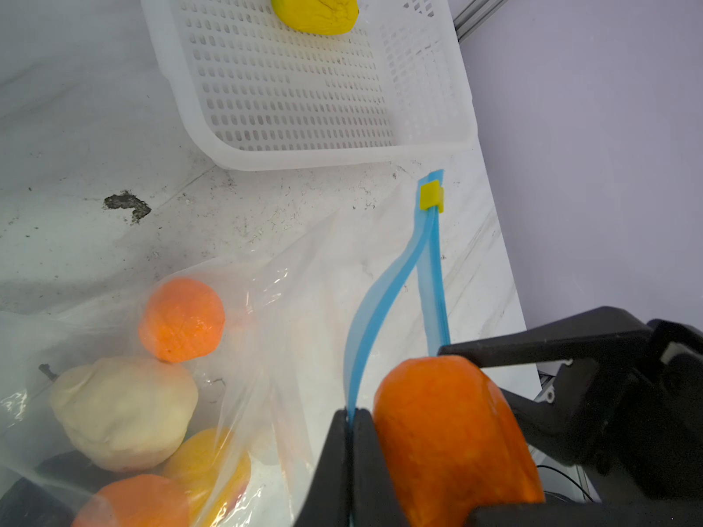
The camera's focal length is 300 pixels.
Please report the distance between the lens and the surface at [690, 341]. [cm]
11.5

Which is closer to the camera if you compare the surface at [606, 380] and the surface at [78, 111]?
surface at [606, 380]

the surface at [517, 203] or the surface at [211, 369] nearer to camera
surface at [211, 369]

I'd like the distance from the camera to the surface at [175, 142]. [cm]
28.2

Distance of the surface at [229, 222] from camera < 50 centimeters?
yes

Tell me how far it is between the surface at [175, 142] and the surface at [606, 380]. [cm]
35.0

Find the distance between the surface at [78, 111] and the surface at [690, 341]. [cm]
40.9

